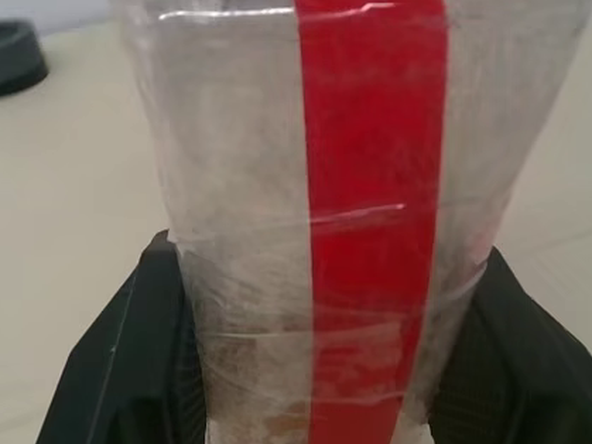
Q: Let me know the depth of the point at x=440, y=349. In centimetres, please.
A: 7 cm.
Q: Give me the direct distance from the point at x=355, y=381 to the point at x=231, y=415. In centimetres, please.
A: 2 cm.
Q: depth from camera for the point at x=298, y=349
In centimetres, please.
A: 6 cm.
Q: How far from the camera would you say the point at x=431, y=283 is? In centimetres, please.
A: 6 cm.
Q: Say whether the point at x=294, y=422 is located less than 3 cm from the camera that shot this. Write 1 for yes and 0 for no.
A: 0
